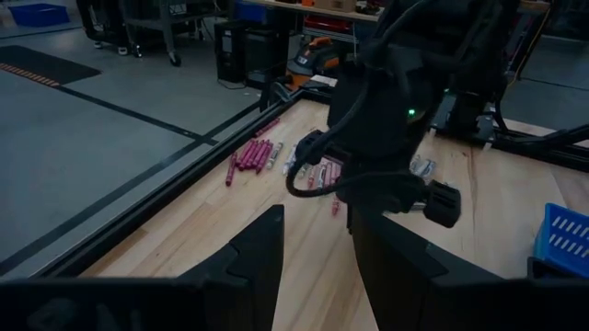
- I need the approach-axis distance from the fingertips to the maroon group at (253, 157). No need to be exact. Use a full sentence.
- To be level with the maroon group at (253, 157), the gripper must still advance 38 cm.
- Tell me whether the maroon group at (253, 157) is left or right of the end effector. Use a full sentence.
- The lateral correction needed for the maroon group at (253, 157) is to the left.
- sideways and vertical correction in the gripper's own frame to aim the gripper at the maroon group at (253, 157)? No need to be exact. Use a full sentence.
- In the gripper's frame, pointing the fingers straight at the maroon group at (253, 157) calls for a shift of 8 cm to the left and 10 cm down.
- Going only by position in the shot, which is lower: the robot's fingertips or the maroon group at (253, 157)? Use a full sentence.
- In the shot, the robot's fingertips appear lower than the maroon group at (253, 157).
